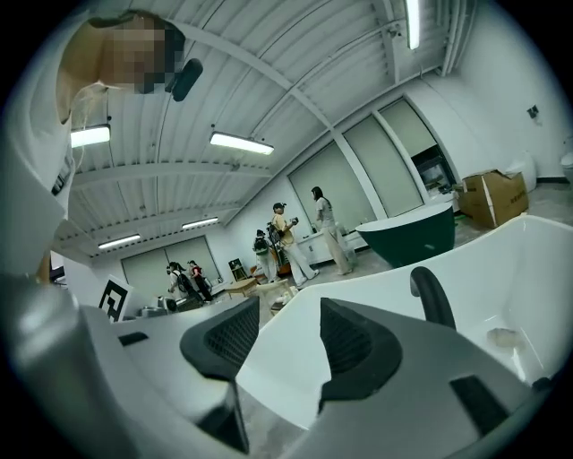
### distance from camera to the spot at pixel 320,216, in centimeters?
229 cm

### How far into the scene is the spot at pixel 243,163, counting from the camera, in centimeters?
284 cm

### Please tell me the depth of the spot at pixel 239,153 as seen from the camera. In centimeters, please.
246 cm

### how far the spot at pixel 239,153 from the spot at pixel 320,216
In centimeters, please.
204 cm

### What is the distance between the camera and the spot at pixel 267,129, in centimeters?
216 cm

### Looking from the camera, how much further away is the spot at pixel 259,190 than the spot at pixel 304,151, in centimeters?
96 cm

### From this vantage point, how far off is the spot at pixel 290,130, in centimeters?
242 cm

